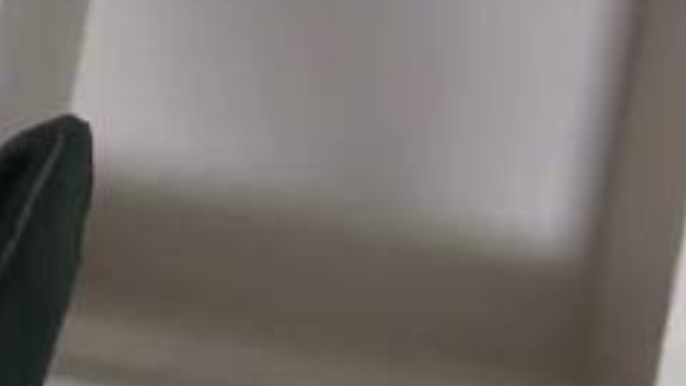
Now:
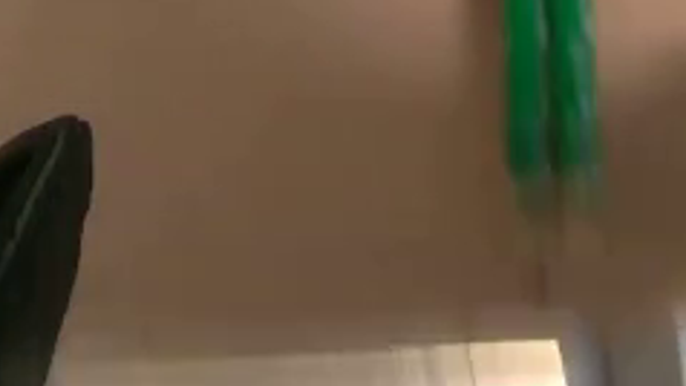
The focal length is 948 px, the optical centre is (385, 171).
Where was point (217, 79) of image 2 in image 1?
out of view
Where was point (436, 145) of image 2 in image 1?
out of view
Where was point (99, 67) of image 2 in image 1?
out of view
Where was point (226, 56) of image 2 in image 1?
out of view
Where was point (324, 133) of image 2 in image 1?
out of view
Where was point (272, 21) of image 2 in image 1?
out of view
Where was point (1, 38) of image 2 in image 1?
out of view
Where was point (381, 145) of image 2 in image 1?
out of view
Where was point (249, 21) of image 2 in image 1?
out of view
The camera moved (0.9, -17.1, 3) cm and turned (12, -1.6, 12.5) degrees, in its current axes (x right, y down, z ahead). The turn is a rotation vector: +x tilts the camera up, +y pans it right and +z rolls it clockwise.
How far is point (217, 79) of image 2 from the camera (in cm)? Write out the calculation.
Match in image 1: out of view, so can't triangulate
Estimated depth ≈ 16.5 cm
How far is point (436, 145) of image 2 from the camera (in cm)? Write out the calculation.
Match in image 1: out of view, so can't triangulate
Estimated depth ≈ 16.4 cm
